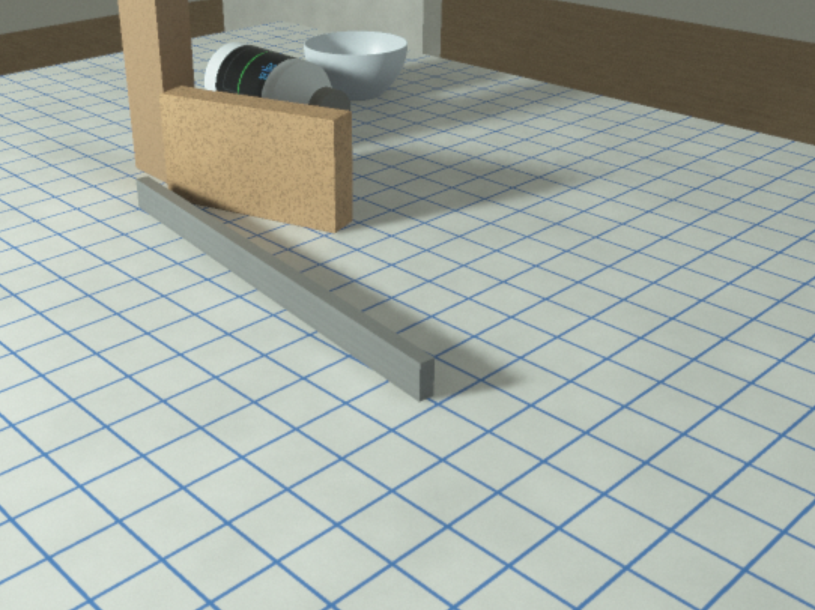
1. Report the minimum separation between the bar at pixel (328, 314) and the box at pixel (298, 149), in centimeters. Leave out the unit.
1.3
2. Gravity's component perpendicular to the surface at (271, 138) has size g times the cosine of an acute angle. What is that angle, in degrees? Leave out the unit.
90
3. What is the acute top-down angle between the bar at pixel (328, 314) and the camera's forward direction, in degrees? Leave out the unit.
39
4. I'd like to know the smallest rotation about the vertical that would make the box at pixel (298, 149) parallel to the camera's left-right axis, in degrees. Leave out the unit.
25
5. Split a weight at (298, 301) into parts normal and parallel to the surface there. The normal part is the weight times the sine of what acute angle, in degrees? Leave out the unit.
0
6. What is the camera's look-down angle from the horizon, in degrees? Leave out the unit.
28
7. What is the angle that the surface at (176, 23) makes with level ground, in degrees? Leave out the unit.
90
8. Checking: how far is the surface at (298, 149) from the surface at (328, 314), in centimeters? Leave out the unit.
14.4
